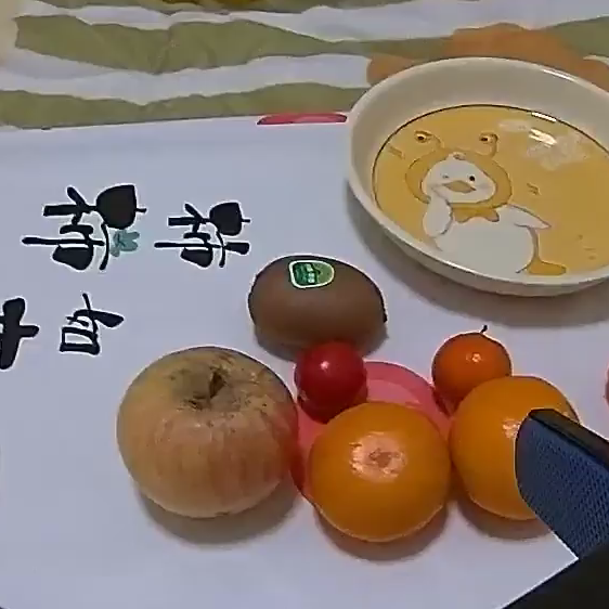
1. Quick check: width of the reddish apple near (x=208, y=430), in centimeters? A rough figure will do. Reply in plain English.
To grasp the reddish apple near (x=208, y=430), the gripper must open about 7 cm.
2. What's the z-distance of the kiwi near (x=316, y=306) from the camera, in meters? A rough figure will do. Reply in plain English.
The range from the camera to the kiwi near (x=316, y=306) is 0.37 m.
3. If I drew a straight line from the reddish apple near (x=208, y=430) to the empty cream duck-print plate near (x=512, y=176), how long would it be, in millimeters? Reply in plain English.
From the reddish apple near (x=208, y=430) to the empty cream duck-print plate near (x=512, y=176) it is 269 mm.
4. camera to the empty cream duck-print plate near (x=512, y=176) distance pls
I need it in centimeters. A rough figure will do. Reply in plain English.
The camera sees the empty cream duck-print plate near (x=512, y=176) at a depth of 47 cm.
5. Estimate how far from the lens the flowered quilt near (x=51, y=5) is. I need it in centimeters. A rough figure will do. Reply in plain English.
In this image, the depth of the flowered quilt near (x=51, y=5) is roughly 99 cm.
